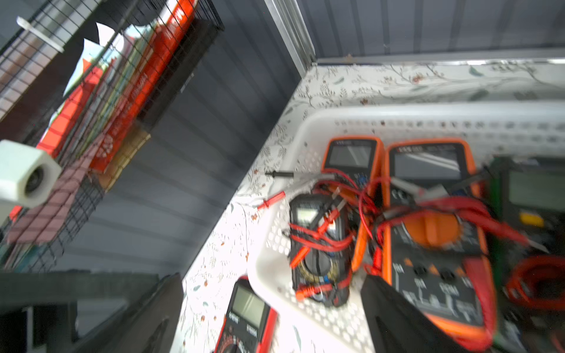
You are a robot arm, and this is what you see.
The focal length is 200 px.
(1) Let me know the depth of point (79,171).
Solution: roughly 19.4 centimeters
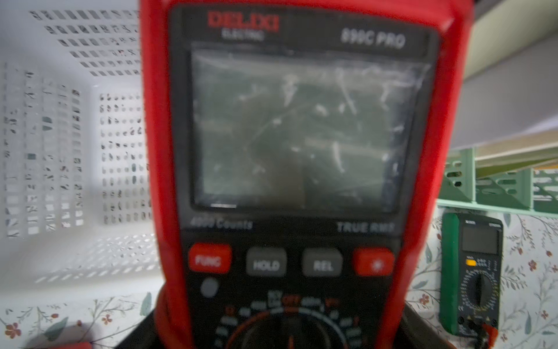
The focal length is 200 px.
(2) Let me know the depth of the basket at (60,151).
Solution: roughly 22.3 centimeters
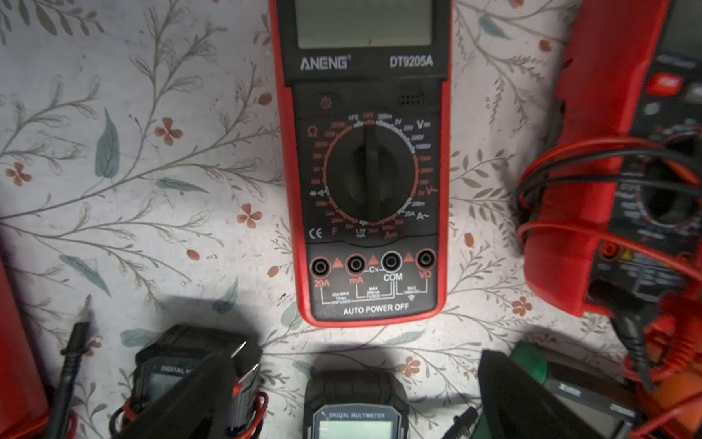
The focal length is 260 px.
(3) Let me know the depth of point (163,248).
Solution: roughly 16.1 centimeters
